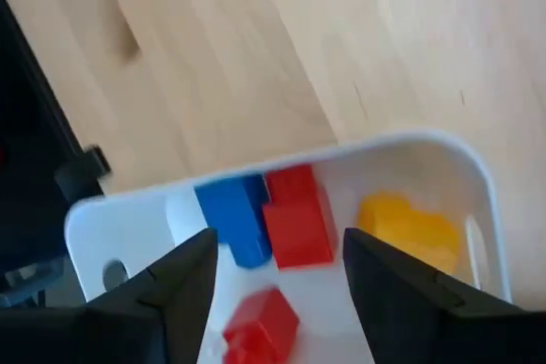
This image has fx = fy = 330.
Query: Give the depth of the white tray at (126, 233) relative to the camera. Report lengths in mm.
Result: 210 mm.
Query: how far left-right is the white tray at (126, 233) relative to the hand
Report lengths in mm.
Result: Left: 90 mm.
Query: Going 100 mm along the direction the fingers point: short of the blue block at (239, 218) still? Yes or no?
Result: No.
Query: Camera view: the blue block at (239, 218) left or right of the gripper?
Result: Left.
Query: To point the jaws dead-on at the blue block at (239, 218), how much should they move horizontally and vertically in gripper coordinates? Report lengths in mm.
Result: Left: 17 mm and down: 29 mm.
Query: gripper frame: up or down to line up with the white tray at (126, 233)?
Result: Down.
